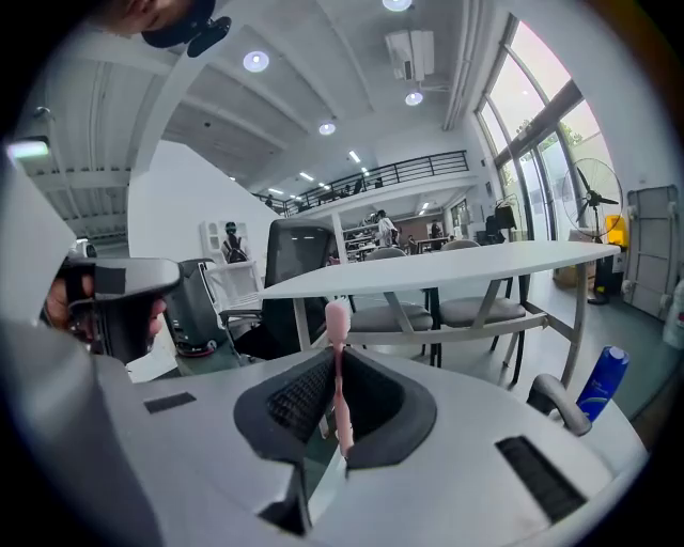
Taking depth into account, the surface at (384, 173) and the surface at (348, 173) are 1.25 m apart.
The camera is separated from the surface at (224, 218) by 2.84 m.
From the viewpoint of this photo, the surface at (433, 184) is 4.14 m away.
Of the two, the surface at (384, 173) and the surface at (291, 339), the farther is the surface at (384, 173).
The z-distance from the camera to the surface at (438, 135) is 3.70 m.
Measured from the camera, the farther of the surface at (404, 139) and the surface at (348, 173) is the surface at (348, 173).
